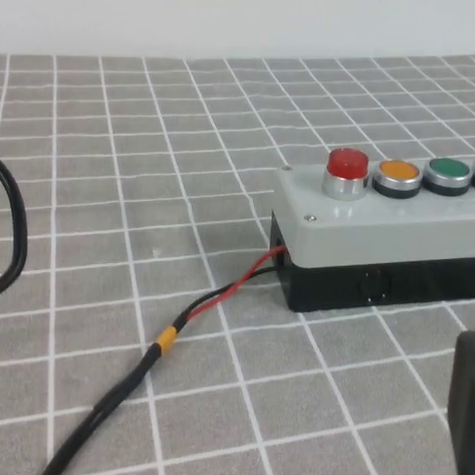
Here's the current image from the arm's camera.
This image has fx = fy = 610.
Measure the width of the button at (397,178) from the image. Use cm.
2.8
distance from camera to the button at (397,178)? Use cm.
36.4
